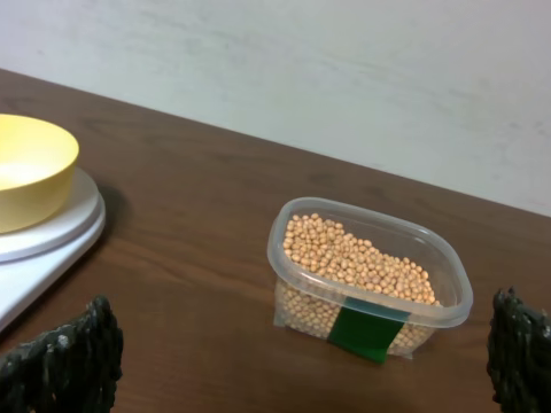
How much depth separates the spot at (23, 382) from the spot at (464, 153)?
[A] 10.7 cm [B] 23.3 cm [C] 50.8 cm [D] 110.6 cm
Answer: [C]
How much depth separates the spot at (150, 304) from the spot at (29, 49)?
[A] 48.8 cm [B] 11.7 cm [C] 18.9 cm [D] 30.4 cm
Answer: [D]
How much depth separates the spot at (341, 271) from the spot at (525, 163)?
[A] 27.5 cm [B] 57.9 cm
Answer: [A]
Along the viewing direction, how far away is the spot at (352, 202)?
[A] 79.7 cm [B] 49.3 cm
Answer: [B]
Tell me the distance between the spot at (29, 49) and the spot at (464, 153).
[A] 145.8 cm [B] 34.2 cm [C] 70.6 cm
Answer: [C]
